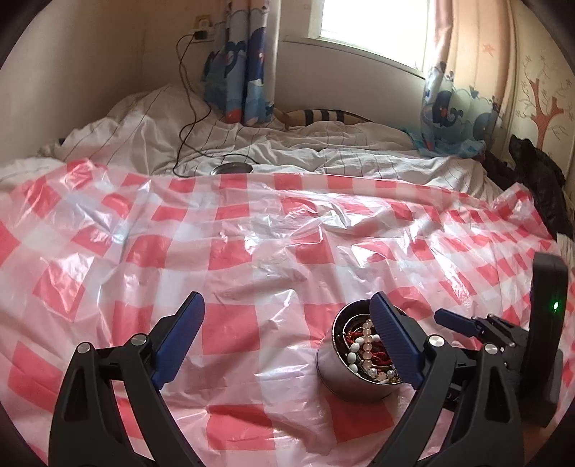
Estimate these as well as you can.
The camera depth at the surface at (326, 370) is 17 cm.
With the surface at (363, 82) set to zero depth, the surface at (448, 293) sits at -55 cm.
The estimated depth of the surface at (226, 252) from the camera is 28 cm.
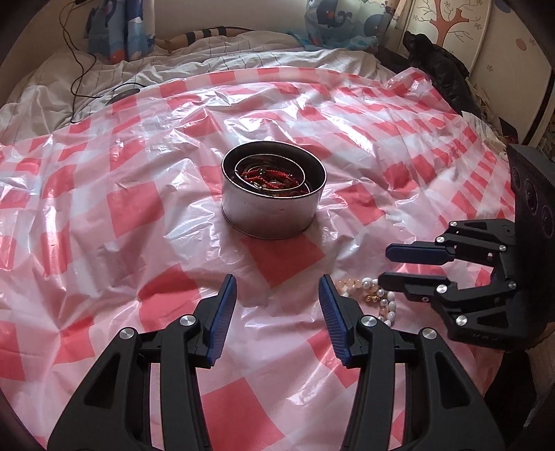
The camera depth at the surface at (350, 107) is 42 cm.
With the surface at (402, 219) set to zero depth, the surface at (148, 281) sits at -7 cm.
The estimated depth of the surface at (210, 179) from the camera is 23 cm.
